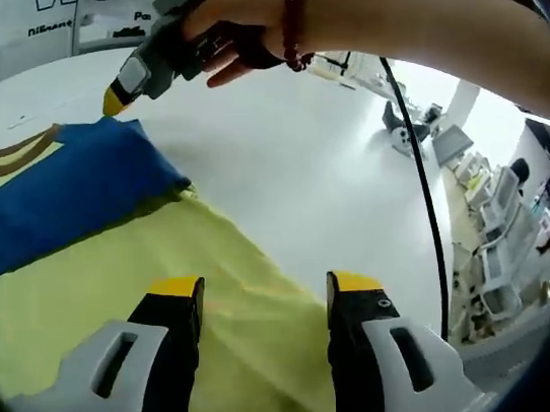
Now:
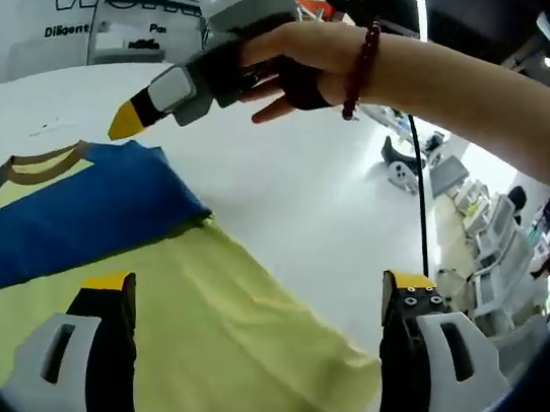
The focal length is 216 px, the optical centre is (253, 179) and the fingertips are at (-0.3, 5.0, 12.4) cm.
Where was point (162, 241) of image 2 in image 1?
[137, 218]
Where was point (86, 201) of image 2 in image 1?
[54, 183]
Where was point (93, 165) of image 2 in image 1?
[63, 146]
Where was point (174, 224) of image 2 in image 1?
[148, 198]
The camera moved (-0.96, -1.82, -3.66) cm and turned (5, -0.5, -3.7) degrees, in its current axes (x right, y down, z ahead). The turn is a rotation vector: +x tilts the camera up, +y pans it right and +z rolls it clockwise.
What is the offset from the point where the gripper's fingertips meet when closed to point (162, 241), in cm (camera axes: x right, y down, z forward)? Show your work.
Match in image 1: (137, 218)
Lens distortion: too large to triangulate
Depth by eye ≈ 17.3 cm
Right of the camera ≈ -8.0 cm
Down from the camera ≈ 5.4 cm
Offset = (right, down, depth) - fingertips = (-8.0, 5.4, 17.3) - (-0.3, 5.0, 12.4) = (-7.7, 0.4, 4.9) cm
Between the fingers? no
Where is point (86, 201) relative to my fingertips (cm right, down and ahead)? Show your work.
Match in image 1: (54, 183)
Lens distortion: too large to triangulate
Depth by eye ≈ 16.7 cm
Right of the camera ≈ -16.7 cm
Down from the camera ≈ 2.1 cm
Offset = (right, down, depth) - fingertips = (-16.7, 2.1, 16.7) - (-0.3, 5.0, 12.4) = (-16.4, -2.9, 4.3) cm
Between the fingers? no
